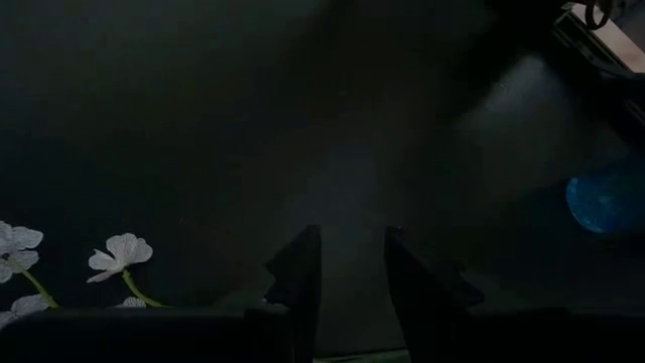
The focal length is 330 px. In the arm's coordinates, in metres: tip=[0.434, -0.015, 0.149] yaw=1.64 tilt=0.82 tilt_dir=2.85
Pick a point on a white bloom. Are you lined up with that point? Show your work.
White bloom: pixel (128, 247)
Where the gripper would land if lowered vertically: (270, 284)
Offset right in the picture ≈ -0.093 m
Offset up in the picture ≈ 0.018 m
Picture right, in the arm's axes = (cos(yaw), sin(yaw)) = (cos(1.64), sin(1.64)) = (-0.069, 0.998)
Picture up, in the arm's axes = (-sin(yaw), cos(yaw)) = (-0.998, -0.069)
Move = offset right × picture right + offset up × picture up = -0.093 × (-0.069, 0.998) + 0.018 × (-0.998, -0.069) = (-0.012, -0.094) m
Goal = tip + move = (0.434, -0.015) + (-0.012, -0.094) = (0.422, -0.109) m
Distance to move = √((-0.012)² + (-0.094)²) = 0.095 m
Lined up (within 0.02 m)? 0.095 ≥ 0.02, so no
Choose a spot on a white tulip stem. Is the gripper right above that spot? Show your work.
White tulip stem: pixel (137, 292)
Where the gripper would land if lowered vertically: (270, 284)
Offset right in the picture ≈ -0.083 m
Offset up in the picture ≈ -0.008 m
Picture right, in the arm's axes = (cos(yaw), sin(yaw)) = (cos(1.64), sin(1.64)) = (-0.069, 0.998)
Picture up, in the arm's axes = (-sin(yaw), cos(yaw)) = (-0.998, -0.069)
Move = offset right × picture right + offset up × picture up = -0.083 × (-0.069, 0.998) + (-0.008) × (-0.998, -0.069) = (0.014, -0.082) m
Goal = tip + move = (0.434, -0.015) + (0.014, -0.082) = (0.448, -0.097) m
Distance to move = √(0.014² + (-0.082)²) = 0.083 m
Lined up (within 0.02 m)? 0.083 ≥ 0.02, so no
